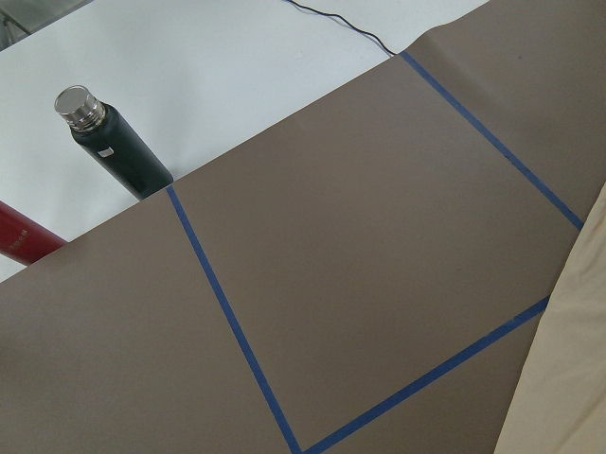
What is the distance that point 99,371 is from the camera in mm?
538

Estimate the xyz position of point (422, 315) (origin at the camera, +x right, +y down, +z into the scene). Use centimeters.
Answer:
(13.4, 9.7, 49.5)

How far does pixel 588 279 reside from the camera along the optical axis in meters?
0.48

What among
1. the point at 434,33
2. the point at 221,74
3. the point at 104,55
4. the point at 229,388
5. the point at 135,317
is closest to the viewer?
the point at 229,388

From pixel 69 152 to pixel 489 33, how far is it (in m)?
0.76

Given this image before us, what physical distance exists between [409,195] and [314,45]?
437 millimetres

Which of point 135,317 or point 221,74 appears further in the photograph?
point 221,74

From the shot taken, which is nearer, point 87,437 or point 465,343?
point 465,343

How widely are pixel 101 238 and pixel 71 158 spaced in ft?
0.99

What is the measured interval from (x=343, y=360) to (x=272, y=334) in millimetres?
89

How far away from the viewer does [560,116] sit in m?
0.57

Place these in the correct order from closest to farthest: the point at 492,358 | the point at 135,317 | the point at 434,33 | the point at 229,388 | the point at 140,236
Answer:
the point at 492,358 → the point at 229,388 → the point at 135,317 → the point at 140,236 → the point at 434,33

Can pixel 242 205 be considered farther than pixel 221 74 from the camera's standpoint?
No

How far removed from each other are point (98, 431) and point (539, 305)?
1.694 feet

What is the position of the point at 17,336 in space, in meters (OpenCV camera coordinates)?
(-0.378, 0.141, 0.579)

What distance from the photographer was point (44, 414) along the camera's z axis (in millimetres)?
527

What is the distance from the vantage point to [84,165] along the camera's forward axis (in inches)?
32.25

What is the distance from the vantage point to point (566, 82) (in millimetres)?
588

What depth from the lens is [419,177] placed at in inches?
22.43

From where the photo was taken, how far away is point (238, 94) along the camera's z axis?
0.83 m

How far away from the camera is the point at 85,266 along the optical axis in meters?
0.61

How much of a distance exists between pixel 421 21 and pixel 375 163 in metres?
0.40

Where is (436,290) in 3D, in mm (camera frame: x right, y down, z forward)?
(152, 70, 504)
